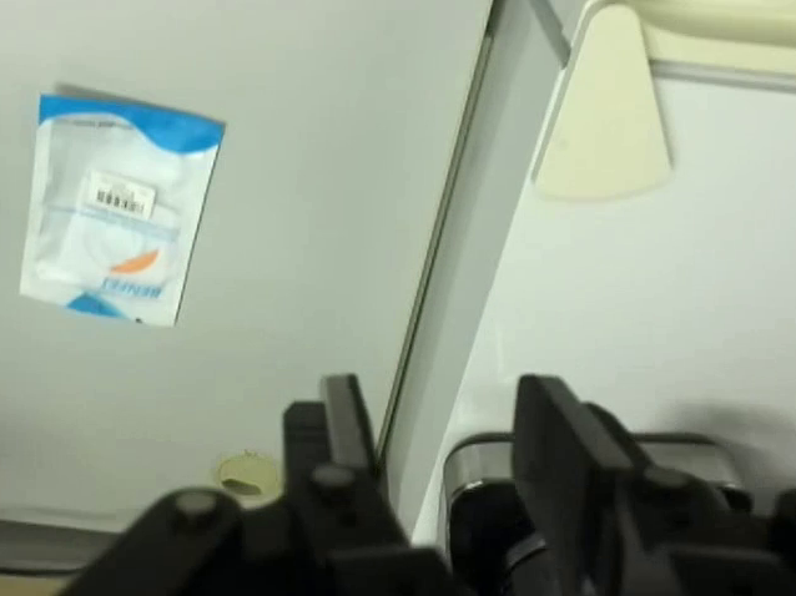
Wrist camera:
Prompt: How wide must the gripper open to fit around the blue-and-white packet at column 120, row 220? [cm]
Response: Around 14.1 centimetres across.

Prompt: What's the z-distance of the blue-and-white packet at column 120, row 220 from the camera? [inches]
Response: About 29.8 inches.

